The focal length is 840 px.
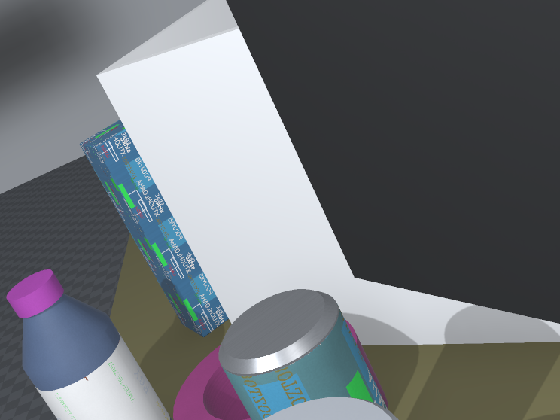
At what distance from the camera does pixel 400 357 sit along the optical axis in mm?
515

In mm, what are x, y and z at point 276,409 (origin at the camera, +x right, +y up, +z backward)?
(-1, -78, -324)

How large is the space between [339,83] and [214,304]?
13.78 inches

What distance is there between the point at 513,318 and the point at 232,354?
206mm

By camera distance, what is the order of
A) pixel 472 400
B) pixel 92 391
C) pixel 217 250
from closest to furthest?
pixel 472 400, pixel 92 391, pixel 217 250

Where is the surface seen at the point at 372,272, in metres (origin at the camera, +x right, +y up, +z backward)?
(0.043, -0.029, -0.388)

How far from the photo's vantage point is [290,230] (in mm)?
517

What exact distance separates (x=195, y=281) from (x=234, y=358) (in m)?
0.311

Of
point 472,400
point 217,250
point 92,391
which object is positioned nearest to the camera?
point 472,400

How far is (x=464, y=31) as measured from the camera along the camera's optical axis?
0.262 m

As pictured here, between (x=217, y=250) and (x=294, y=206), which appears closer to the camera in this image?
(x=294, y=206)

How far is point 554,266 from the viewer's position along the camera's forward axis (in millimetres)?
292

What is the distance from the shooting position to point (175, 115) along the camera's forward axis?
511mm

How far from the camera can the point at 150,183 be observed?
1.985 feet

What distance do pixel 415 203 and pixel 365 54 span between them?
0.214 feet

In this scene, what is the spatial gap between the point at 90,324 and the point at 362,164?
224 mm

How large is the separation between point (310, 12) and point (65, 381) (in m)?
0.277

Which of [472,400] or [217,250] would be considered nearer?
[472,400]

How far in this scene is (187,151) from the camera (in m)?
0.523

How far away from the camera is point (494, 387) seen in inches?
17.89

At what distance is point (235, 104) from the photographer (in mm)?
483

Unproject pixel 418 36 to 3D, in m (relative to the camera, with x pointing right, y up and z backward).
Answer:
(0.046, 0.058, -0.278)
